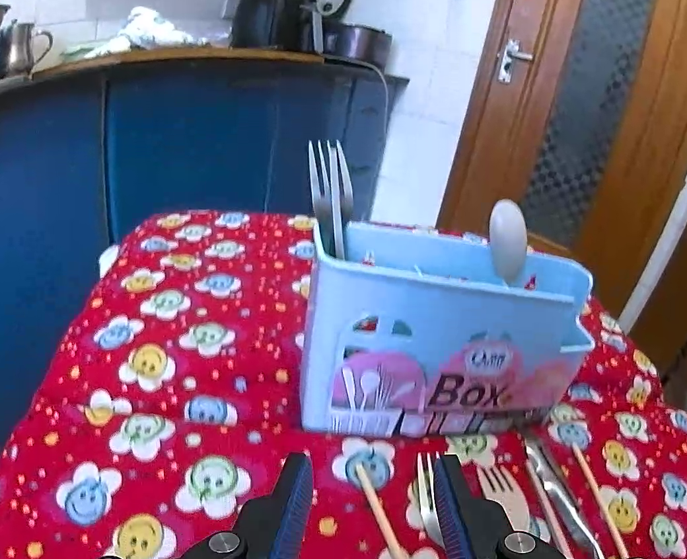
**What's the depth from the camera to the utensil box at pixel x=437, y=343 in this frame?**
Roughly 8.2 in from the viewpoint.

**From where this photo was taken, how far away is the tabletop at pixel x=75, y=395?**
Its depth is about 9.1 in.

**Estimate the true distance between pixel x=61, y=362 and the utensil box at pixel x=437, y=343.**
I get 10.6 in.

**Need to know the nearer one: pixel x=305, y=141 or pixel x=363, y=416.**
Pixel x=363, y=416 sits closer.

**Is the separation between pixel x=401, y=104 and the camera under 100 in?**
yep

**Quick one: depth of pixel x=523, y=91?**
50.8 in, roughly.

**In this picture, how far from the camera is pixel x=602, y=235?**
53.2 in.

